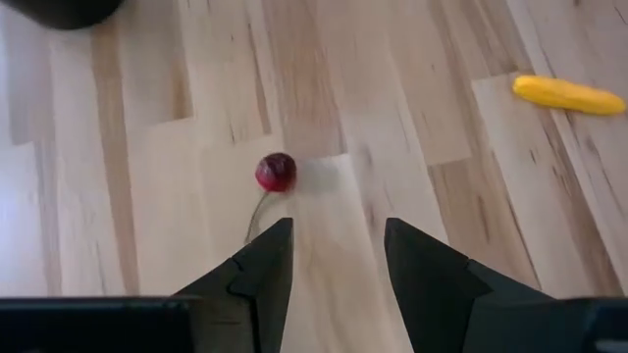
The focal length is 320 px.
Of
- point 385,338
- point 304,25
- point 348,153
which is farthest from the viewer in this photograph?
point 304,25

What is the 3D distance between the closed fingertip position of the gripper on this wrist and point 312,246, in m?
0.079

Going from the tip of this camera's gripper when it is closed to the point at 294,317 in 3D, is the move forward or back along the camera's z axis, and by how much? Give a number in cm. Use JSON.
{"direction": "forward", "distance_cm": 6.7}

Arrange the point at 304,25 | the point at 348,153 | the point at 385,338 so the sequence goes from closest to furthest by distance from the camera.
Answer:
the point at 385,338 < the point at 348,153 < the point at 304,25

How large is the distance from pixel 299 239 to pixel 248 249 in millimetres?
108

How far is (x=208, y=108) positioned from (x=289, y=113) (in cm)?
5.3

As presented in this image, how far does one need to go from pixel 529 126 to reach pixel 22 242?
31.8 cm

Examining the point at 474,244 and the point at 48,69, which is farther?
the point at 48,69

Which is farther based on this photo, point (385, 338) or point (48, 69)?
point (48, 69)

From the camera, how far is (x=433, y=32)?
21.5 cm

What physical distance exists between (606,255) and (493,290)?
7.17 inches

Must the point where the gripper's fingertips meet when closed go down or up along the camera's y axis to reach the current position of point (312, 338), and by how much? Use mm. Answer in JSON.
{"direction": "down", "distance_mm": 69}

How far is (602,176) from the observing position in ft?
0.629

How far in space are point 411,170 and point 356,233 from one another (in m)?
0.052

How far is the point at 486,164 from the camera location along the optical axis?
19.4 cm

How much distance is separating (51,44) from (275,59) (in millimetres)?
155

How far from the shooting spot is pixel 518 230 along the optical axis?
0.185 meters

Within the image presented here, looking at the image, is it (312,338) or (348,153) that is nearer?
(312,338)

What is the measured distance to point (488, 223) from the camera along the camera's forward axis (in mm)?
186

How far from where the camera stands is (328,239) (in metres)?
0.186

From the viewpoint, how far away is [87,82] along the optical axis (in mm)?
209

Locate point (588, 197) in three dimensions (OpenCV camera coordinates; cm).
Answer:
(16.4, 1.1, 18.9)

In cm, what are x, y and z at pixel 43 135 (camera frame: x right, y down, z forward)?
(-17.4, -2.8, 20.1)

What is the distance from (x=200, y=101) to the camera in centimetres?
20.5

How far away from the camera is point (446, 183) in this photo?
0.629 feet

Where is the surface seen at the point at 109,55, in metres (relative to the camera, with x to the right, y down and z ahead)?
(-0.140, -0.084, 0.213)

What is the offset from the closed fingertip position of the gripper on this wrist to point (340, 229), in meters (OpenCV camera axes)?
(0.004, 0.011, 0.077)
